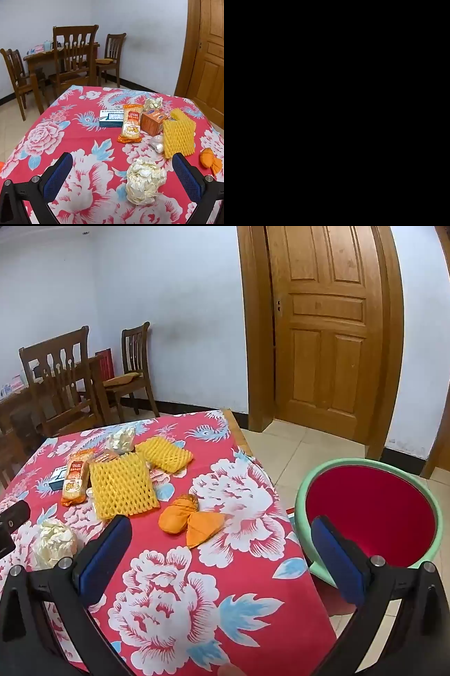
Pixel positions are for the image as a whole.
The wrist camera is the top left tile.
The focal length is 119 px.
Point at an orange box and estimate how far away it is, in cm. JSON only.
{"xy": [153, 122], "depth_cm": 25.7}
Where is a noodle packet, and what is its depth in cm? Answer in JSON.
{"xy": [131, 123], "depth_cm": 25.7}
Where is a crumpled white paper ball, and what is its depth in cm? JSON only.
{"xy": [145, 181], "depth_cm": 14.3}
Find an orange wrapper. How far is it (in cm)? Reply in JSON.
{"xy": [210, 160], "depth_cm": 18.9}
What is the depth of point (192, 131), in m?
0.23
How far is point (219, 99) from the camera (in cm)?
115.0
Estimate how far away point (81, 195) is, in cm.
15.0
